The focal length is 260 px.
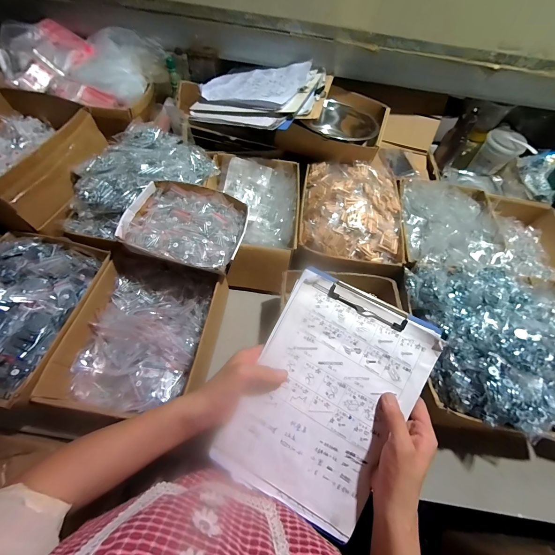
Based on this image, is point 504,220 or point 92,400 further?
point 504,220

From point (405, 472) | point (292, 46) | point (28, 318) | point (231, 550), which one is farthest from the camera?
point (292, 46)

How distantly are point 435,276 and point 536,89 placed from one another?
0.699 metres

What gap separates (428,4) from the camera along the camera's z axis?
616mm

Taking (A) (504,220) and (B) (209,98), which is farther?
(A) (504,220)

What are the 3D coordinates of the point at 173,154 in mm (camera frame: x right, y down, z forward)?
(-262, -310, 655)

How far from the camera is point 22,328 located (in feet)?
1.579

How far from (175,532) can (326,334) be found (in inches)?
10.31

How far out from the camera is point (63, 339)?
18.62 inches

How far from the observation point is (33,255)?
55.8 cm

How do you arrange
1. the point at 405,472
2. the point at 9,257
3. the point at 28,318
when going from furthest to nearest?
the point at 9,257 → the point at 28,318 → the point at 405,472

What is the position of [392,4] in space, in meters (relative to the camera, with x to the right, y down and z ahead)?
(0.275, -0.652, 0.622)

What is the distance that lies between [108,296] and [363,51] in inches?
35.01

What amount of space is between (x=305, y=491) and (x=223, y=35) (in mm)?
1055

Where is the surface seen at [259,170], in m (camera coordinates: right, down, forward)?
(-0.051, -0.307, 0.750)

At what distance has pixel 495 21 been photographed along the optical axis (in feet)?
2.061

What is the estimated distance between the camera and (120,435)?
32.2cm

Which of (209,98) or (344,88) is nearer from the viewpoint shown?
(209,98)

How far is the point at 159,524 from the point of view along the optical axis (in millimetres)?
229

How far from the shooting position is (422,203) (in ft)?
2.368

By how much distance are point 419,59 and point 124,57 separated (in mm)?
814

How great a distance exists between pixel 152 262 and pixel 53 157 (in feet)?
0.993

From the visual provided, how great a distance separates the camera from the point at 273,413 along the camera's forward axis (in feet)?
1.190
